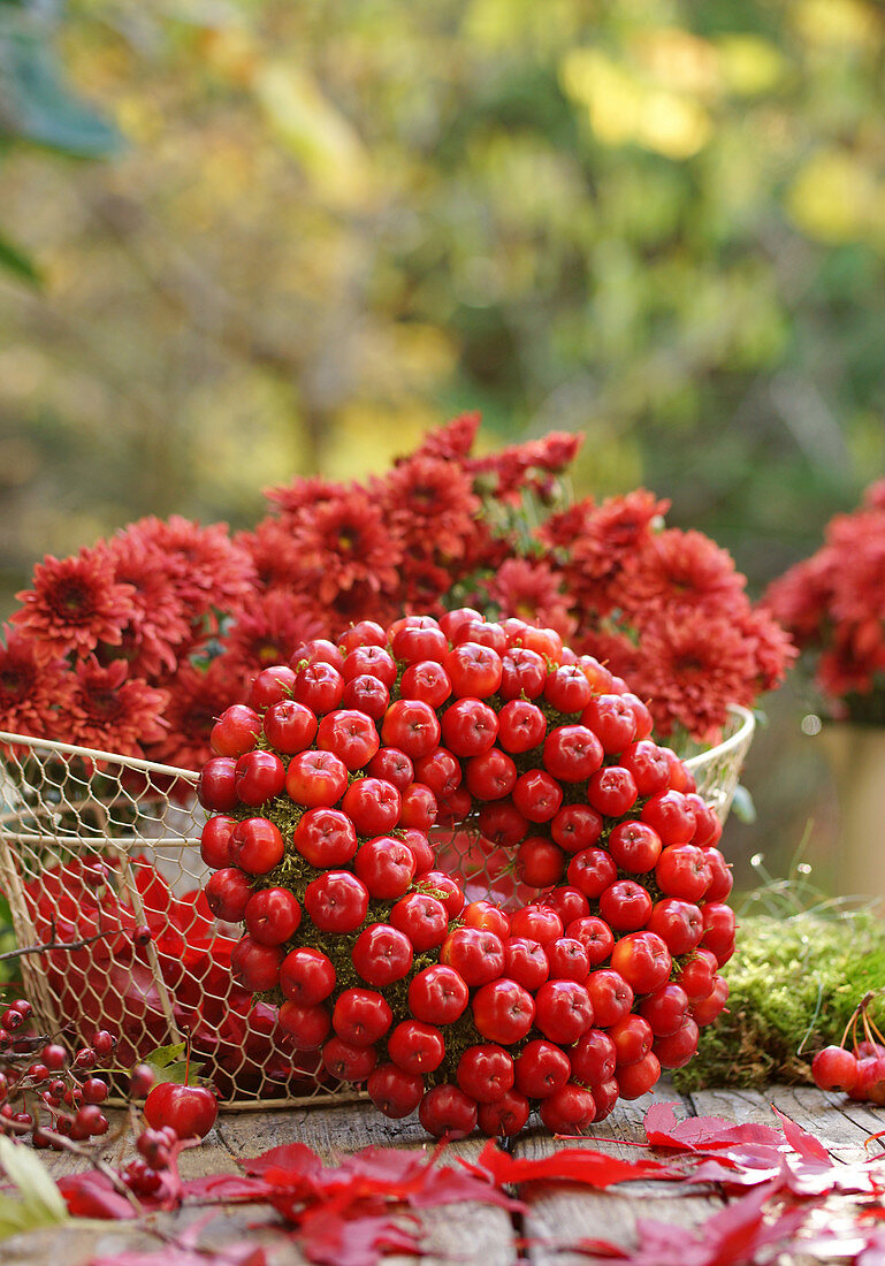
Let's figure out how wide the wreath of crab apples at (412, 921) is.
Probably around 24.6 centimeters.
How long is it, the red autumn leaf at (565, 1166)?
Estimated 8.8 centimeters.
